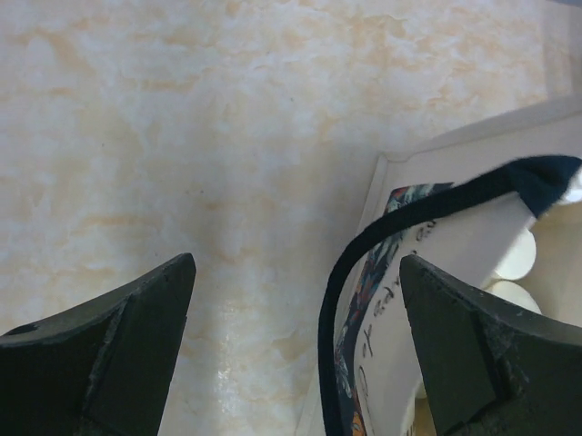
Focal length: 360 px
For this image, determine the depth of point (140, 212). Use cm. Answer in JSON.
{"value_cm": 34.7}
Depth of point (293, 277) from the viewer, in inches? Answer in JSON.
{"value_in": 14.9}
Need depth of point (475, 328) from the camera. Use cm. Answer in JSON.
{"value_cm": 8.6}
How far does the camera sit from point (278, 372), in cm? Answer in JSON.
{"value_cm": 36.8}
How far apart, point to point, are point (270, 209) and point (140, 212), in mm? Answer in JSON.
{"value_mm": 130}
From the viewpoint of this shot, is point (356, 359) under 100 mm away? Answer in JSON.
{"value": false}
